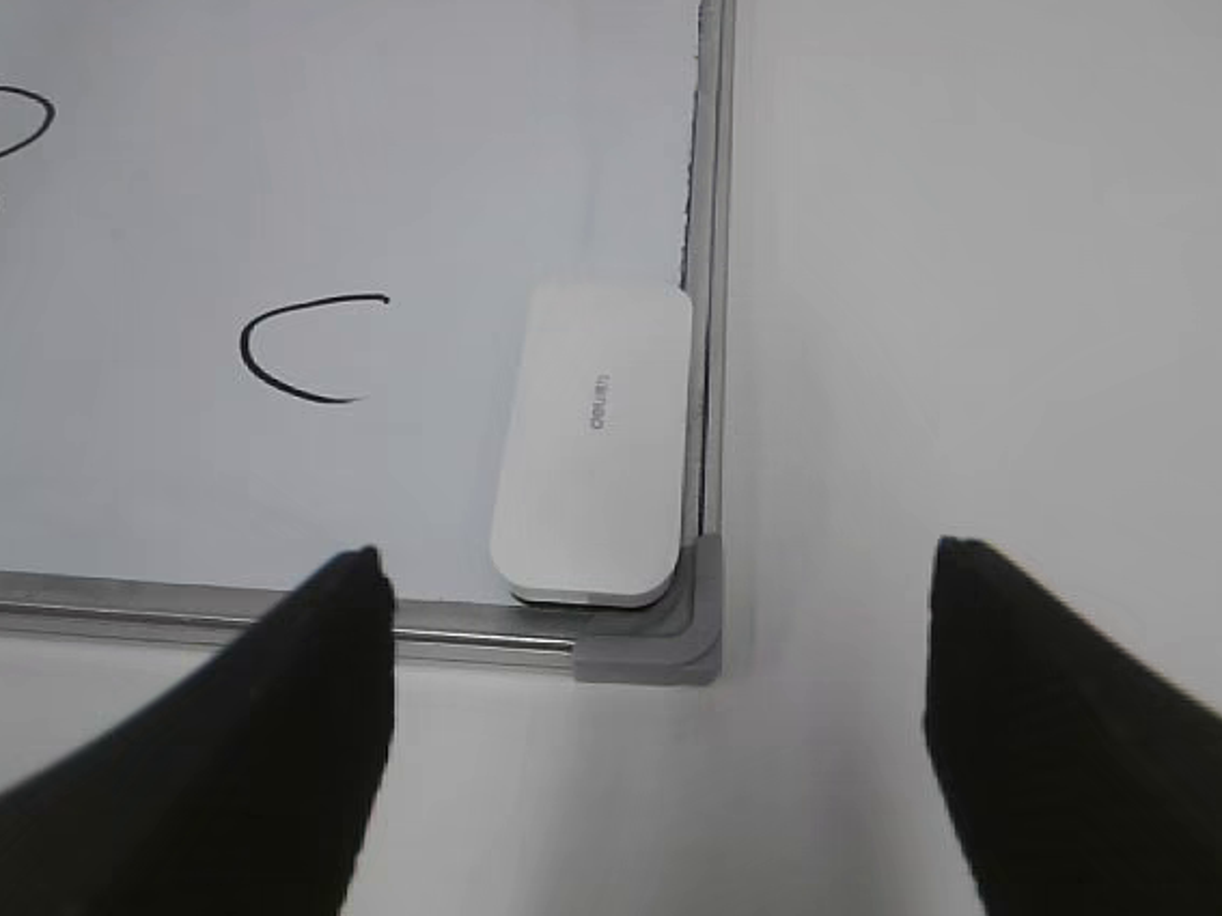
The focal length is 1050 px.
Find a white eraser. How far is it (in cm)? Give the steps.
Position in the image: (589, 498)
Endpoints: (508, 438), (684, 448)
Apparent size = √((684 − 508)² + (448 − 438)²) = 176 px
Actual size ≈ 6.2 cm
Distance = focal length × actual size / apparent size = 1050 × 6.2 / 176 = 37.0 cm
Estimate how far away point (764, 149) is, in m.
0.498
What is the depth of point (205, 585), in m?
0.353
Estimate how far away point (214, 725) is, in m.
0.082
